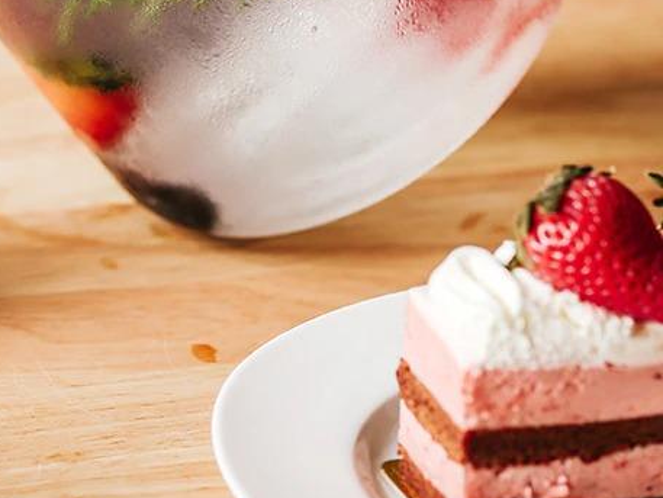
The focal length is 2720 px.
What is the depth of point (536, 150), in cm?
82.1
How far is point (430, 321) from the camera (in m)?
0.621
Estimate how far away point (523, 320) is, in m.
0.611
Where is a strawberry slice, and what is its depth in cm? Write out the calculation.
Position in the image: (90, 98)
Edge pixels: (28, 67), (129, 124)
Size in pixels = sqrt((129 - 28)^2 + (124 - 67)^2) = 116 px
Physical size ≈ 3.1 cm
Distance = focal length * physical size / size in pixels = 2720 * 3.1 / 116 = 72.7 cm
